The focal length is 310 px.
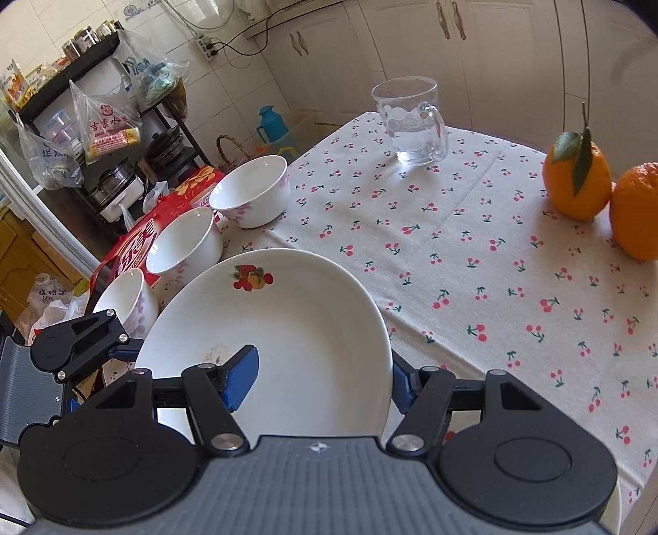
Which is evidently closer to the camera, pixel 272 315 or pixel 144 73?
pixel 272 315

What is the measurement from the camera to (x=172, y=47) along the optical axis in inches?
44.31

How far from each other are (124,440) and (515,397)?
0.336 ft

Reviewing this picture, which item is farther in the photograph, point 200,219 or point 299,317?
point 200,219

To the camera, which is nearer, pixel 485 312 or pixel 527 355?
pixel 527 355

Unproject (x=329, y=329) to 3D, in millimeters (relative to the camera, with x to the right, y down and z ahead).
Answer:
(5, 24, 159)

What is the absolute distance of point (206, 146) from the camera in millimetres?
1554

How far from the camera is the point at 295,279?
176mm

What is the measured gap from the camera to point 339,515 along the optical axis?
3.9cm

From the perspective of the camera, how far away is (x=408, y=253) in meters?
0.274

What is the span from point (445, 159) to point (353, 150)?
14.2 cm

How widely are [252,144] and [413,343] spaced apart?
1.771 meters

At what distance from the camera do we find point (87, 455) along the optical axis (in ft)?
0.140

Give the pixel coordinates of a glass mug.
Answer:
[413,122]

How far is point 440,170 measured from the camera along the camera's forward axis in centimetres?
32.9

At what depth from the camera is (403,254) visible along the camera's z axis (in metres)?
0.276

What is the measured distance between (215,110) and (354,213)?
1600mm

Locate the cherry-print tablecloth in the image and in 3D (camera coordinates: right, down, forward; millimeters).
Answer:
(473, 264), at (134, -16, 242)

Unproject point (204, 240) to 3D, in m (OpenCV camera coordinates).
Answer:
(-0.128, -0.047, 0.323)
